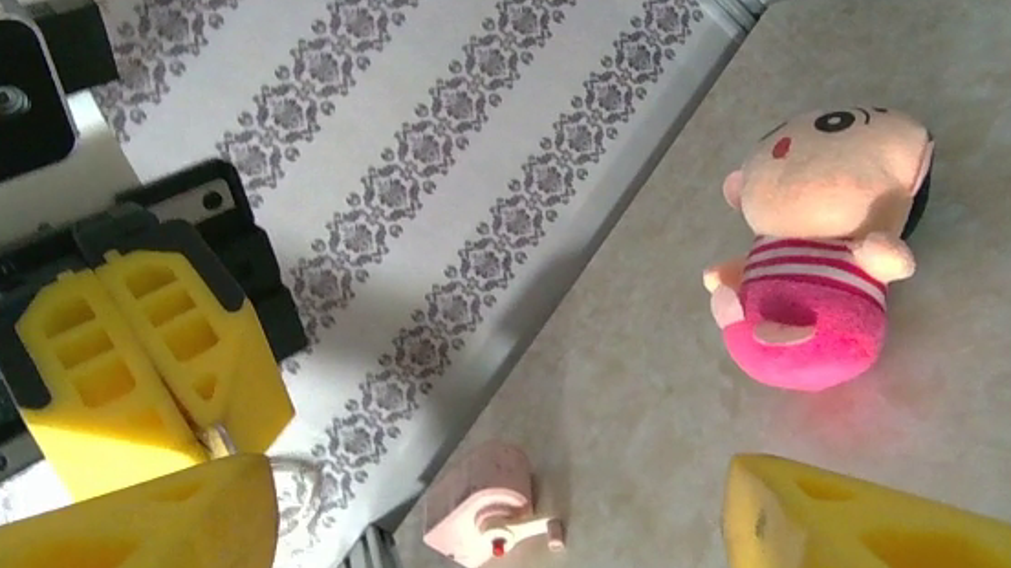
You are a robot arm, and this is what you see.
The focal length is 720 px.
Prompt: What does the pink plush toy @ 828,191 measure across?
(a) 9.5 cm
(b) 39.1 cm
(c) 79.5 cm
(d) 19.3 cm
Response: a

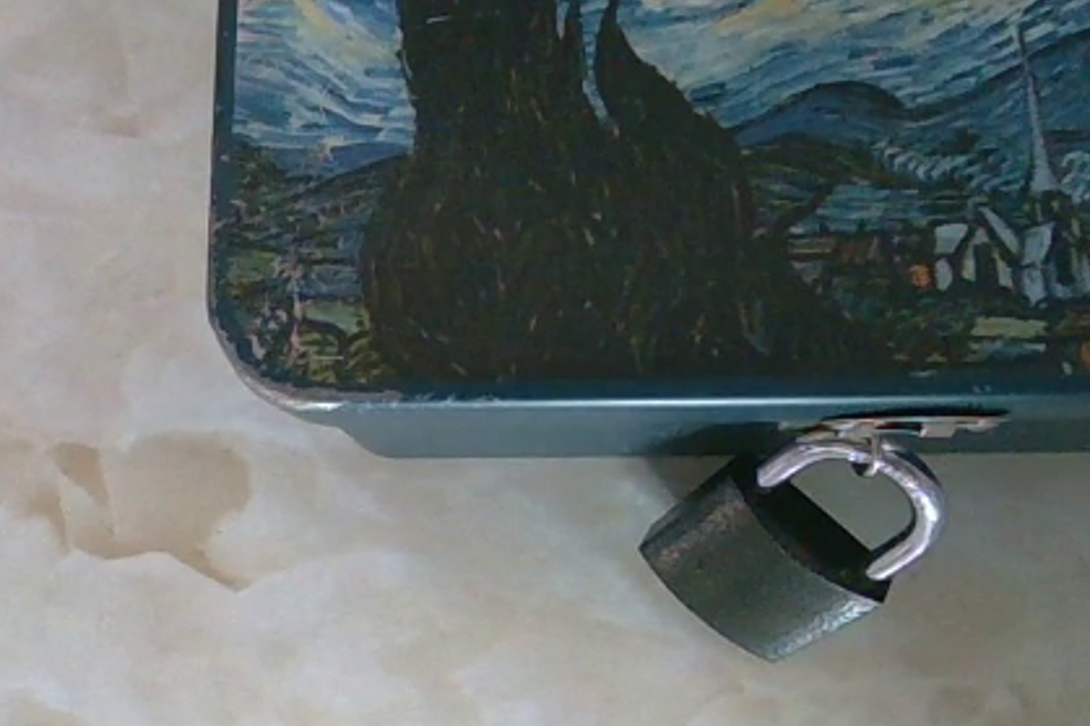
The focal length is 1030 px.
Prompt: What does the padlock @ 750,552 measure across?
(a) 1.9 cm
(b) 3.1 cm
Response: b

